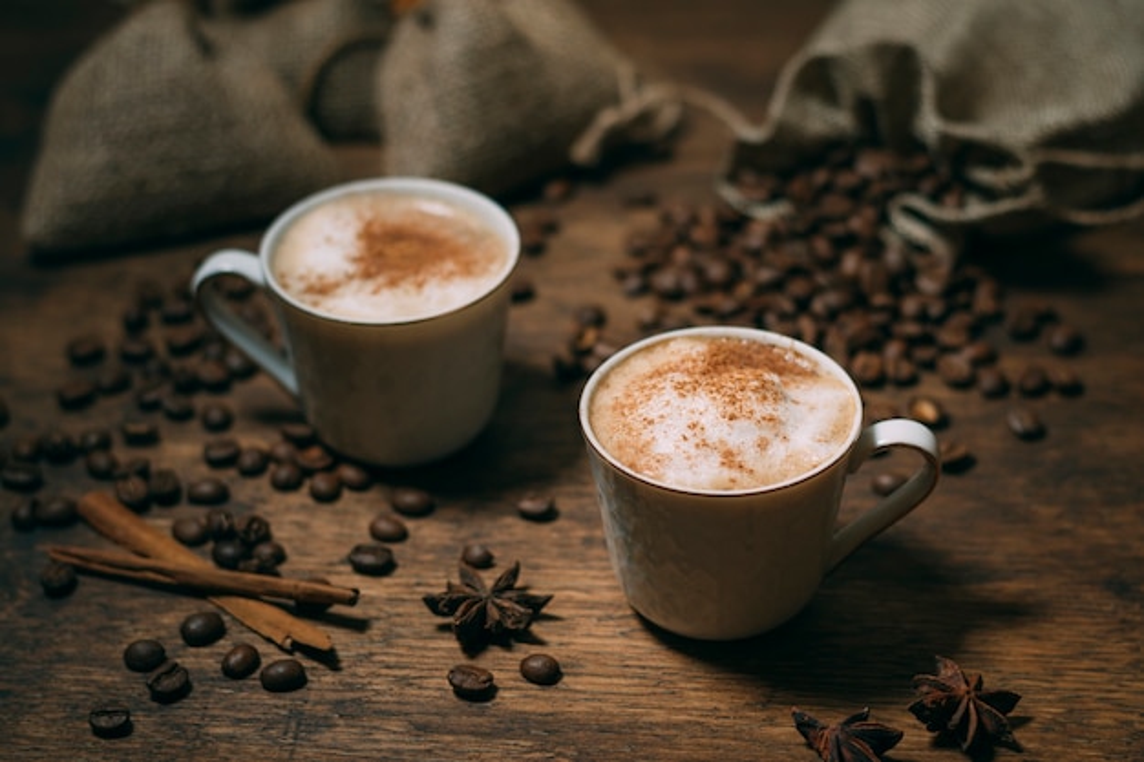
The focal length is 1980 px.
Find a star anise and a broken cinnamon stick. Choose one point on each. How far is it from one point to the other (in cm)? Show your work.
Star anise: pixel (487, 605), depth ~ 56.0 cm
Broken cinnamon stick: pixel (178, 552), depth ~ 58.8 cm
Gap in the image plane ~ 9.4 cm
Depth gap = 58.8 - 56.0 = 2.8 cm
Total distance = sqrt(gap in the image plane**2 + depth gap**2) = sqrt(9.4**2 + 2.8**2) = 9.8 cm
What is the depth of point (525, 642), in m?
0.559
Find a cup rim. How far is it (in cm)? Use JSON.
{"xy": [719, 333], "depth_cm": 56.4}
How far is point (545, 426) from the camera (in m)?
0.642
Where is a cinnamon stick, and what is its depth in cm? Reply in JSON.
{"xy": [203, 578], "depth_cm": 57.3}
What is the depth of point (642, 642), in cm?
55.6
